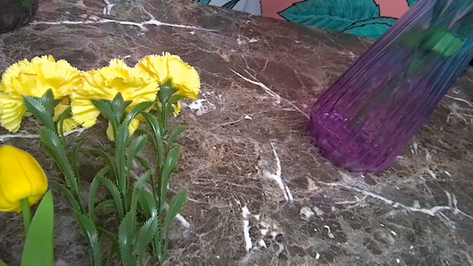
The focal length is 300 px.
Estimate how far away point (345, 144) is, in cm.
33.2
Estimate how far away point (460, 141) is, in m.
0.476
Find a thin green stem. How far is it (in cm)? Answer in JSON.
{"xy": [25, 201], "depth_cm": 20.9}
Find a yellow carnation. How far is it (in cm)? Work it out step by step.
Location: (165, 67)
Edges: (145, 56), (199, 86)
Span in the image = √((199 - 145)² + (86 - 56)²) = 62 px
Real span ≈ 6.1 cm
Distance = focal length · real span / span in the image = 300 · 6.1 / 62 = 29.5 cm
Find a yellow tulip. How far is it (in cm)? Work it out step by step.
Location: (16, 175)
Edges: (13, 147), (21, 208)
Span in the image = √((21 - 13)² + (208 - 147)²) = 62 px
Real span ≈ 4.1 cm
Distance = focal length · real span / span in the image = 300 · 4.1 / 62 = 19.8 cm
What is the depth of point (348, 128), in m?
0.326
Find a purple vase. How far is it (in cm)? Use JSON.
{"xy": [370, 111], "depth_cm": 30.7}
